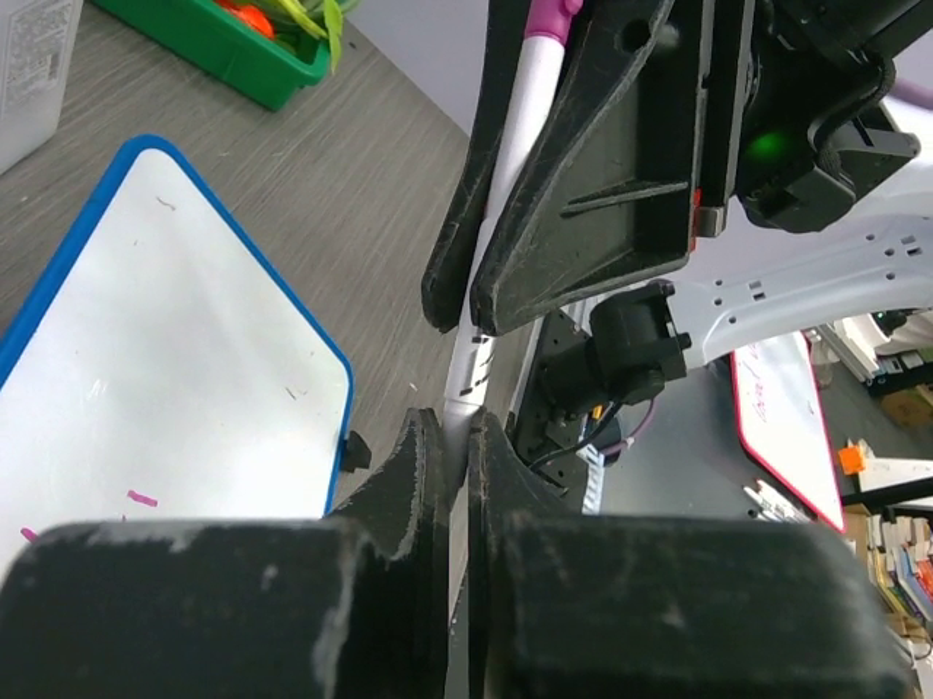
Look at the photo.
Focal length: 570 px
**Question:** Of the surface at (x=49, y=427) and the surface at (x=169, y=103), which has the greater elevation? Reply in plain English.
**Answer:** Of the surface at (x=49, y=427) and the surface at (x=169, y=103), the surface at (x=49, y=427) is higher.

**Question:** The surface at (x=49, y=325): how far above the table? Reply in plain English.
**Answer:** Relative to the table, the height of the surface at (x=49, y=325) is 143 millimetres.

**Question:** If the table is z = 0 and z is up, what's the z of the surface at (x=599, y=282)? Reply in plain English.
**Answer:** Measured up from the table, the surface at (x=599, y=282) is at 280 millimetres.

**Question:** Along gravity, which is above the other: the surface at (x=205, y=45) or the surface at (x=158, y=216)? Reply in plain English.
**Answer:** Of the surface at (x=205, y=45) and the surface at (x=158, y=216), the surface at (x=158, y=216) is higher.

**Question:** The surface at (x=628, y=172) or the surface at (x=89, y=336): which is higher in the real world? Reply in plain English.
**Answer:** The one that's higher is the surface at (x=628, y=172).

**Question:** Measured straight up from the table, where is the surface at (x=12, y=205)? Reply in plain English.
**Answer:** The surface at (x=12, y=205) is 0 millimetres above the table.

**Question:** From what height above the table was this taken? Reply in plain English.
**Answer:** The camera is 356 millimetres above the table.

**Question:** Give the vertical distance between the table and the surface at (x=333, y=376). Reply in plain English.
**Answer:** Relative to the table, the height of the surface at (x=333, y=376) is 35 millimetres.

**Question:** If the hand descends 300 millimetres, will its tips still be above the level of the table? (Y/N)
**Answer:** N

